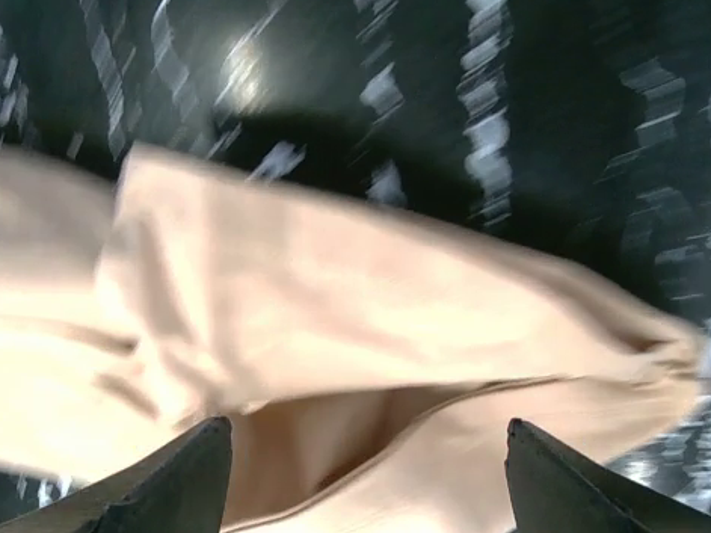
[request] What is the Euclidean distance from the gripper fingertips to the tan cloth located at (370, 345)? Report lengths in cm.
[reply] 6.6 cm
